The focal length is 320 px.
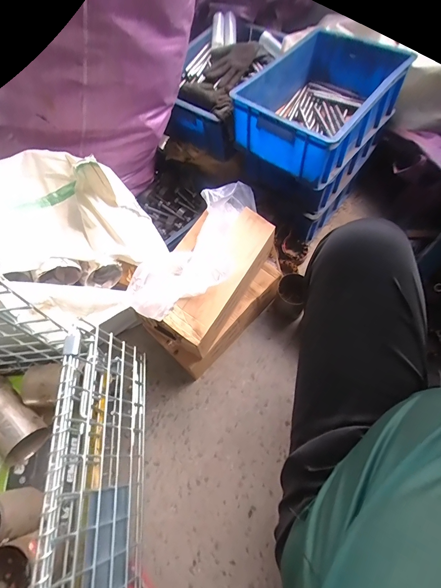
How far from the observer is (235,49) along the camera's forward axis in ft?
3.140

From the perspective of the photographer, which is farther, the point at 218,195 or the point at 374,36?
the point at 374,36

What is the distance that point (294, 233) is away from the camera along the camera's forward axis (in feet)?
3.454

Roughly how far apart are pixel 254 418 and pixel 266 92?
88.2 centimetres

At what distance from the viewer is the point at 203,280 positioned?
0.725m

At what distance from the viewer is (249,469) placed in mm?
776

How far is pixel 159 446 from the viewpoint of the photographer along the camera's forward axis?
0.810 metres

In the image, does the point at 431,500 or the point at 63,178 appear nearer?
the point at 431,500

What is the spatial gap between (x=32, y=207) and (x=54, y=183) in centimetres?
6.9

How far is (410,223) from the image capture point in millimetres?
937

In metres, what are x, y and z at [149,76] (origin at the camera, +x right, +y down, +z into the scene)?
(-0.146, -0.448, 0.656)

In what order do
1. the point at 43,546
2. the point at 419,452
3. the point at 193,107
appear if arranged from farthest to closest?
the point at 193,107 > the point at 43,546 > the point at 419,452

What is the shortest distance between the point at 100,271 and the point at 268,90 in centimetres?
68.1

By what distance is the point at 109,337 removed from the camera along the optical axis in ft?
2.106

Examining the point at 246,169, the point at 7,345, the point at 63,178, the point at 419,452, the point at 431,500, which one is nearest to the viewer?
the point at 431,500

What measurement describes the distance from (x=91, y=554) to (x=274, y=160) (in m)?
0.871

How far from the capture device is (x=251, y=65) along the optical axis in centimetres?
95.4

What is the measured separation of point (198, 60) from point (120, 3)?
0.554 metres

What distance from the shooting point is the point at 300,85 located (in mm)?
967

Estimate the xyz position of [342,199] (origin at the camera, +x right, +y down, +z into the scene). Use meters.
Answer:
(0.421, -0.327, 1.101)

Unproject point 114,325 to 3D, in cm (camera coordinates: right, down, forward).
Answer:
(-30.9, 9.2, 93.5)

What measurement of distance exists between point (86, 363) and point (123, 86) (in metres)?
0.547

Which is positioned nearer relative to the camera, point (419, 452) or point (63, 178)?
point (419, 452)
